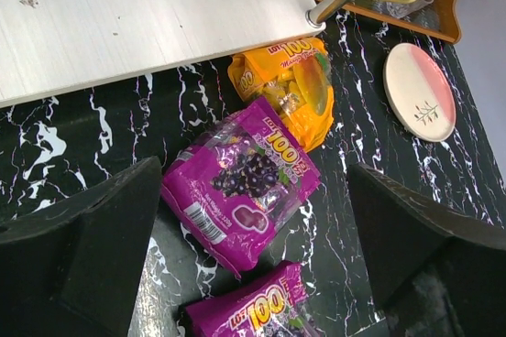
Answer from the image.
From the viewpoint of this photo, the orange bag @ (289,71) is 45.5 cm away.
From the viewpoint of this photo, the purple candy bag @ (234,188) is 37.6 cm away.
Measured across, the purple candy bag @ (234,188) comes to 15.9 cm.
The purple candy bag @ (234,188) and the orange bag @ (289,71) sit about 16.7 cm from each other.
